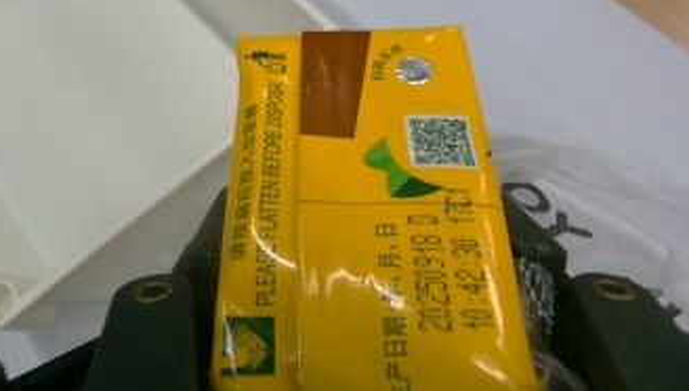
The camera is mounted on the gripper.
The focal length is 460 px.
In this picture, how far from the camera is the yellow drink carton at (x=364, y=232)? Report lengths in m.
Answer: 0.073 m
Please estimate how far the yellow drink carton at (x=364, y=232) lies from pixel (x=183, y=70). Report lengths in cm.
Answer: 26.8 cm
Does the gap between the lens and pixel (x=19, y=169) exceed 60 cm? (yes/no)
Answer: No
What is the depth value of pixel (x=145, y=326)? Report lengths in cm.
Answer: 6.3 cm
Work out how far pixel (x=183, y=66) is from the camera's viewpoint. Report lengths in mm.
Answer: 301 mm
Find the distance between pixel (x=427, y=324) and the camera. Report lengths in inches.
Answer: 2.6 in
